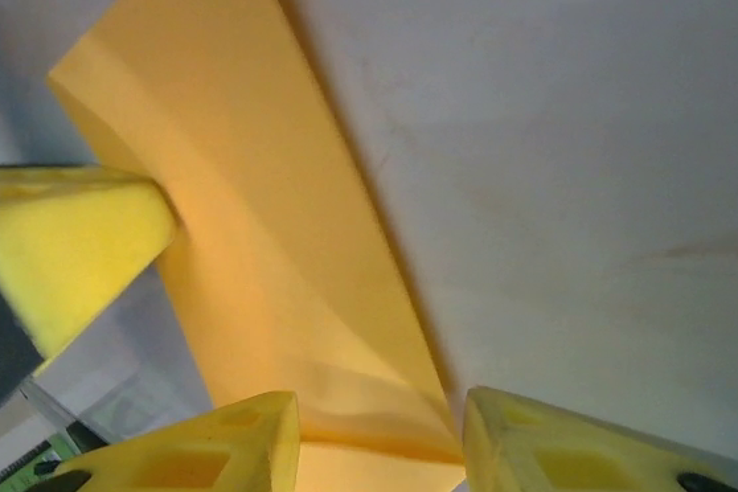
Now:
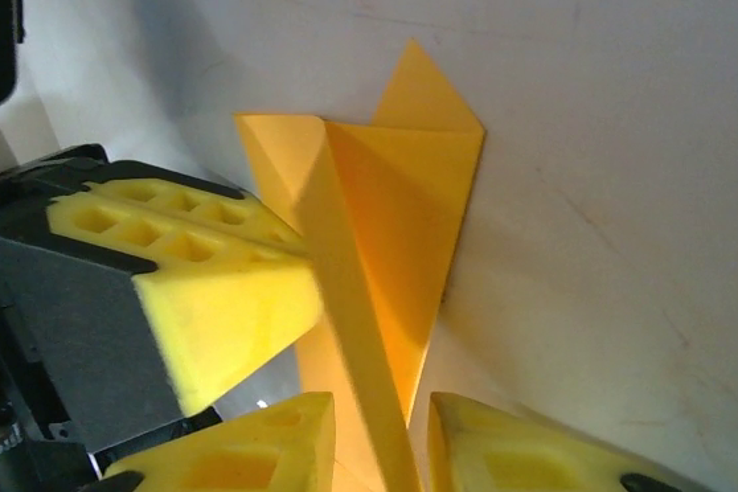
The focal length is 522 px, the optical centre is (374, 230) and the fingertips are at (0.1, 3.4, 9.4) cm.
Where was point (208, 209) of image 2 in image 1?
[41, 175]
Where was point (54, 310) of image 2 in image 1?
out of view
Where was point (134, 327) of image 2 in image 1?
out of view
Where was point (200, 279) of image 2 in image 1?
[24, 206]
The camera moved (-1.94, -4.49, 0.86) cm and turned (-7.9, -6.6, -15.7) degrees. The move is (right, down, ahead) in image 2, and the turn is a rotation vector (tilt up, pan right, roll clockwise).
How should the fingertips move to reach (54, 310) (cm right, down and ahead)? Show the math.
Match in image 1: out of view, so can't triangulate
Depth by eye ≈ 10.7 cm
Right of the camera = (x - centre x) * depth / focal length = (54 - 374) * 10.7 / 522 = -6.6 cm
Down from the camera = (y - centre y) * depth / focal length = (310 - 230) * 10.7 / 522 = 1.6 cm
From the fingertips = (right, down, depth) - fingertips = (-6.6, 1.6, 10.7) - (0.1, 3.4, 9.4) = (-6.7, -1.8, 1.3) cm
Would the fingertips close on that exact spot? no
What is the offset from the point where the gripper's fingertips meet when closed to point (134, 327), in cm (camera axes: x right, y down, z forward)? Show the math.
Match in image 1: out of view, so can't triangulate
Depth by eye ≈ 10.4 cm
Right of the camera = (x - centre x) * depth / focal length = (134 - 374) * 10.4 / 522 = -4.8 cm
Down from the camera = (y - centre y) * depth / focal length = (327 - 230) * 10.4 / 522 = 1.9 cm
From the fingertips = (right, down, depth) - fingertips = (-4.8, 1.9, 10.4) - (0.1, 3.4, 9.4) = (-4.9, -1.5, 1.0) cm
Would the fingertips close on that exact spot? maybe
